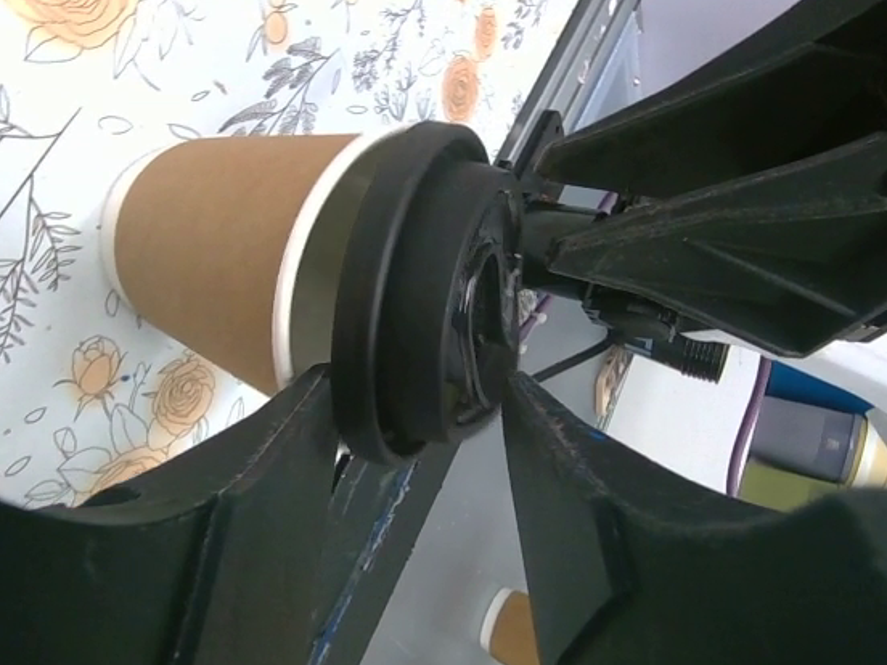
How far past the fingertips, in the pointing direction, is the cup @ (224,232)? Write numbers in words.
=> Three centimetres
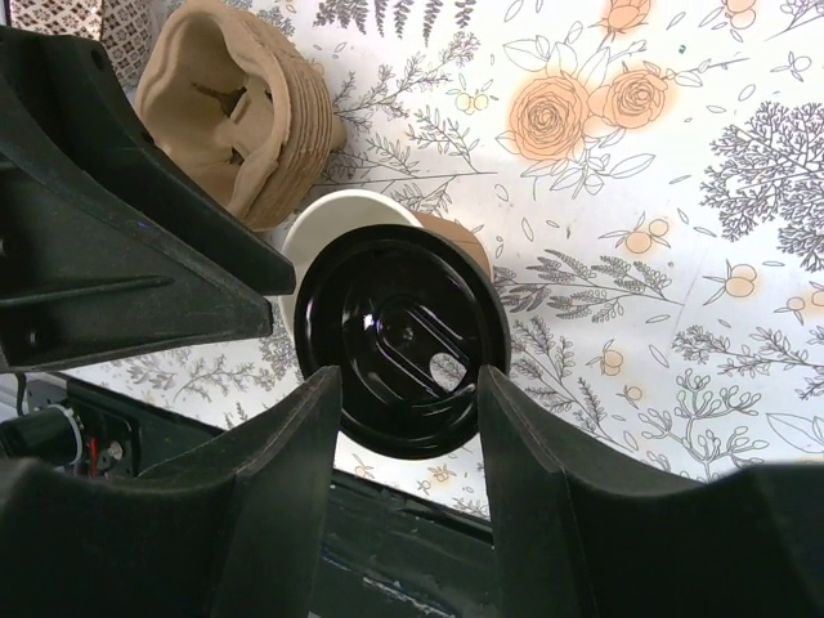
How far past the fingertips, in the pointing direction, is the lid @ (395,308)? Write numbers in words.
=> Five centimetres
